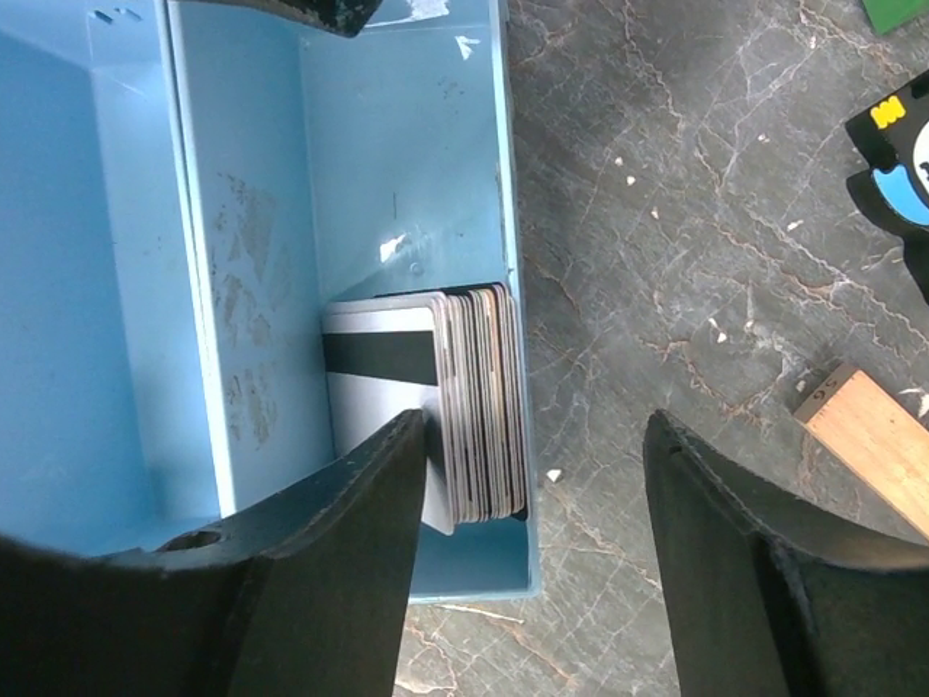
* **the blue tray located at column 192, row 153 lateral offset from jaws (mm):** left 77
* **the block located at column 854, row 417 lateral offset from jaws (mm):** right 100
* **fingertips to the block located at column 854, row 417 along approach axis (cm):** 2.7
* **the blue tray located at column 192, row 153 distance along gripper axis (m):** 0.042
